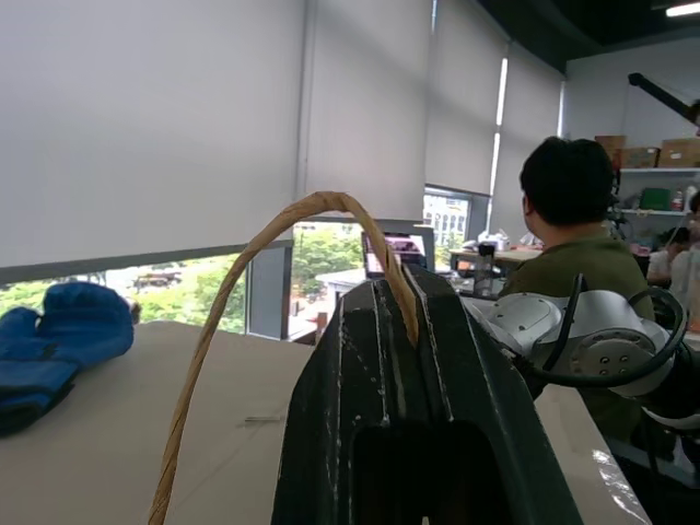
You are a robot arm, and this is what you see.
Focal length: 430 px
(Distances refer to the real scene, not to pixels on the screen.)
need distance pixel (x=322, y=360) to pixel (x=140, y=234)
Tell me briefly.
Roughly 104.7cm.
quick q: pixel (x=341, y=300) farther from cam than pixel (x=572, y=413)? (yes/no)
no
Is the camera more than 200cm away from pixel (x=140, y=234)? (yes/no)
no
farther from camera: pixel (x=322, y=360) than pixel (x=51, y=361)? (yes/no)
no
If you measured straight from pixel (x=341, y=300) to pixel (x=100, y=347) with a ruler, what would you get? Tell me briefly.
roughly 60.3cm
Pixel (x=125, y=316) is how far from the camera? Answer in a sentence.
Pixel (x=125, y=316) sits about 63.6cm away.
